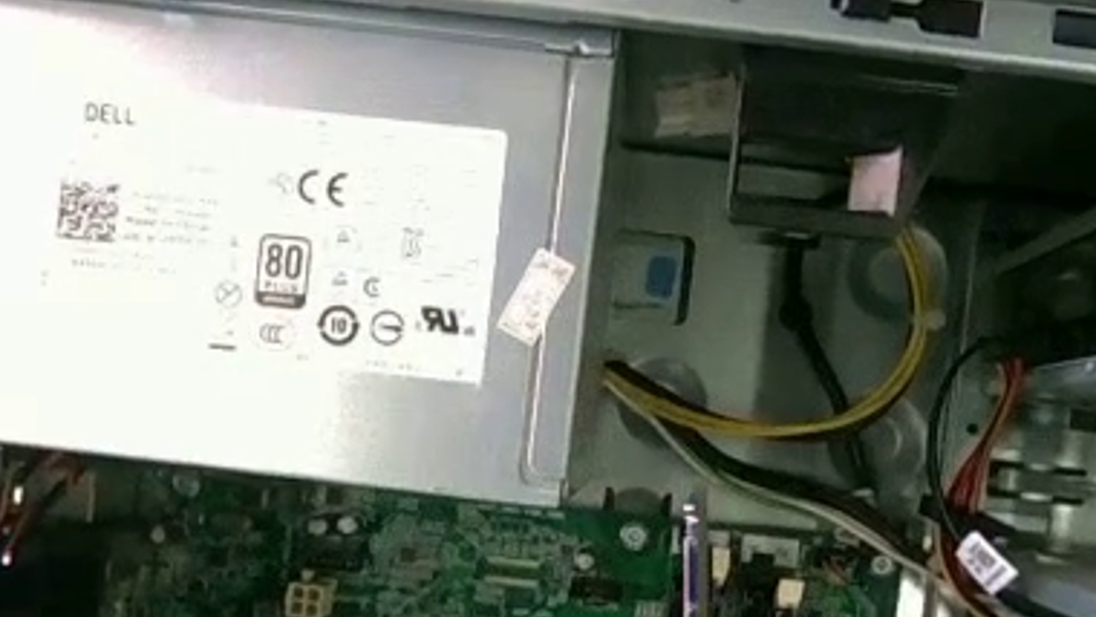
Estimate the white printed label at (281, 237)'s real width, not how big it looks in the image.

4.2 centimetres

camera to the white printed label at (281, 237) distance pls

19.2 centimetres

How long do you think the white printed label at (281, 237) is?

7.4 centimetres

